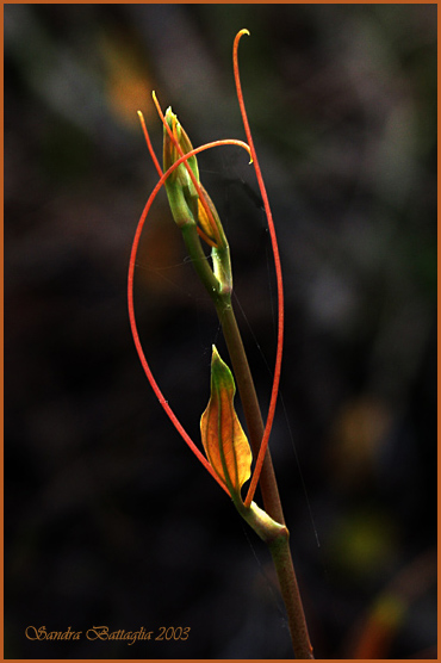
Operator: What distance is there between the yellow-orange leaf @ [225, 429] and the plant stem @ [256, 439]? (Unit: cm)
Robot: 0.5 cm
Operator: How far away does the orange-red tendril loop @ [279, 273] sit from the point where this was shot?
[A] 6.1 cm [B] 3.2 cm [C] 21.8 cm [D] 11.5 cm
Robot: D
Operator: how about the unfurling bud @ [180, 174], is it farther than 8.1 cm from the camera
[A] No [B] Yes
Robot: B
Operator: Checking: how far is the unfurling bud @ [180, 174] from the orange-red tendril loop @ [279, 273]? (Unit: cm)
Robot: 1.7 cm
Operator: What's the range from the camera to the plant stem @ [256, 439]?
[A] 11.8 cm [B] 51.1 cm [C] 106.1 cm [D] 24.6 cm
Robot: A
